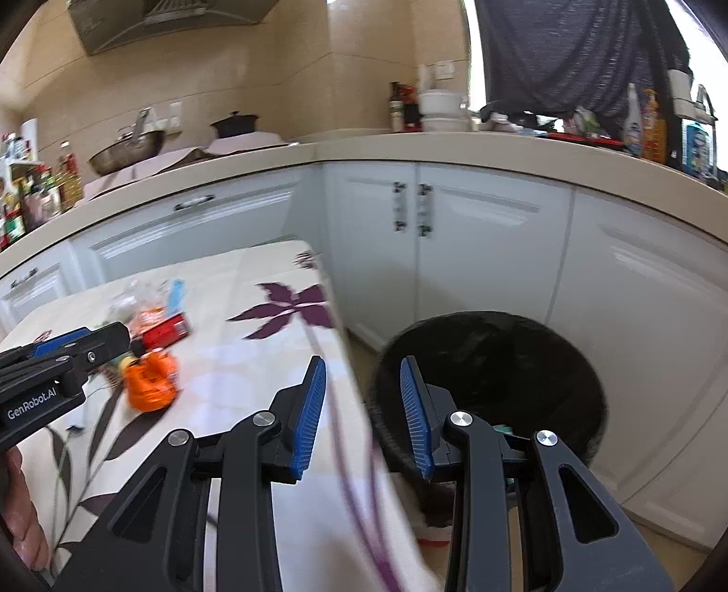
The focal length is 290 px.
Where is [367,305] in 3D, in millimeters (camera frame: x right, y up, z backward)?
(12, -31, -947)

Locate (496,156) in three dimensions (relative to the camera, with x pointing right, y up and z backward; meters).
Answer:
(0.224, 0.234, -0.408)

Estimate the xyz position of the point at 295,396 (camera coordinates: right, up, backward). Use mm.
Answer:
(-23, -35, -93)

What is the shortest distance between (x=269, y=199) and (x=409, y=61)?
0.890m

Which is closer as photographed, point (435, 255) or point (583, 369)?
point (583, 369)

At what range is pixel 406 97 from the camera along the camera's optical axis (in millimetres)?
902

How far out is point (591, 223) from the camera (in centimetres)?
33.6

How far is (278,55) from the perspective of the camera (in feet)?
3.259

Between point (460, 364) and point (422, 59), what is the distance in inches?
49.72

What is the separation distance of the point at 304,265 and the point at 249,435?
0.336 meters

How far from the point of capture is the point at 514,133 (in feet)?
2.649

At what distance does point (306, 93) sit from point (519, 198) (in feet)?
3.203

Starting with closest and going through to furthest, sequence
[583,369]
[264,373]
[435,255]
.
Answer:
1. [264,373]
2. [583,369]
3. [435,255]

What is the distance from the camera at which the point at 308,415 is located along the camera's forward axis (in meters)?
0.088

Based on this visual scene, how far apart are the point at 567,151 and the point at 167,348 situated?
0.565 metres

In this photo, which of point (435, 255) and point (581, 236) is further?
point (435, 255)

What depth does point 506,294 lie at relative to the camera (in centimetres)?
52.4

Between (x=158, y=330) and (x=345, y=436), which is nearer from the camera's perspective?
(x=345, y=436)

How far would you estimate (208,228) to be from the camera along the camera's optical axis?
0.715 metres

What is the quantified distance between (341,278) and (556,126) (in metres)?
0.944

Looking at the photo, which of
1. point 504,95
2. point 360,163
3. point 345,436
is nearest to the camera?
point 345,436

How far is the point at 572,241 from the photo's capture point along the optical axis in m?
0.377

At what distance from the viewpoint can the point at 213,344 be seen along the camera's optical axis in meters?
0.243
